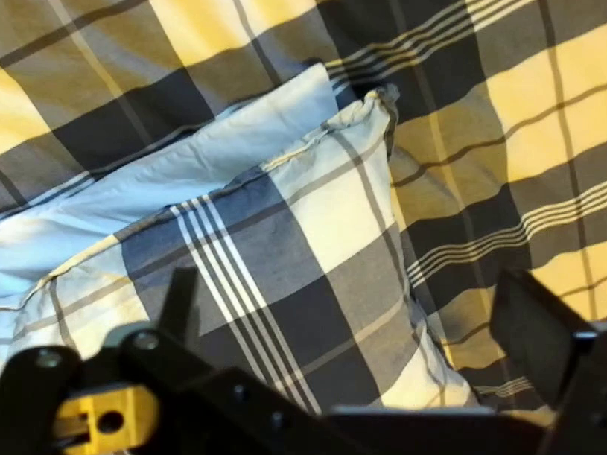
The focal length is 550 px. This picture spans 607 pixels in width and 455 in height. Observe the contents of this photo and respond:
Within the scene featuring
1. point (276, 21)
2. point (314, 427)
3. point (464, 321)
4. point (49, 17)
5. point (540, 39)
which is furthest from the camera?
point (464, 321)

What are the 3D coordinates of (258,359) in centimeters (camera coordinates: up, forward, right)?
(-12.0, 49.3, -4.2)

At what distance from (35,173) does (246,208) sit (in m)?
0.24

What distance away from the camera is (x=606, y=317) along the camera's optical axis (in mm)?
931

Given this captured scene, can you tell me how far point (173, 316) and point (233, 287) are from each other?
35.8 centimetres

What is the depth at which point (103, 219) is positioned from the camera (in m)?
0.56

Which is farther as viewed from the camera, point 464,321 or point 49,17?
point 464,321

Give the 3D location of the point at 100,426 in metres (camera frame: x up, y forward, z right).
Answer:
(-0.041, 0.109, -0.042)

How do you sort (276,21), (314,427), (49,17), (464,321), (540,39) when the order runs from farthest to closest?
(464,321) → (540,39) → (276,21) → (49,17) → (314,427)

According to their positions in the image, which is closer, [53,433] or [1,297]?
[53,433]

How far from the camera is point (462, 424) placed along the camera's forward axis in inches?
3.83

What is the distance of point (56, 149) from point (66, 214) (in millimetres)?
69

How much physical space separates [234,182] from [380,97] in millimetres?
171

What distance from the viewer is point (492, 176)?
2.353 ft

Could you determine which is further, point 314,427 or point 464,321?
point 464,321

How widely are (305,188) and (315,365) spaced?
165 millimetres

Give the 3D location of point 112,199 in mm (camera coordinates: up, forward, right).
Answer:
(30, 566, -205)

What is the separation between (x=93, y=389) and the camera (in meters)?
0.10

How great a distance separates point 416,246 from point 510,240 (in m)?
0.14

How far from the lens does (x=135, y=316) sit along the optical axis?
476 millimetres

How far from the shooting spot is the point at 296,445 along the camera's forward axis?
0.08 m

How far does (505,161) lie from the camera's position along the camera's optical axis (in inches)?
28.03

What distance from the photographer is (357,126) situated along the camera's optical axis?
1.761ft
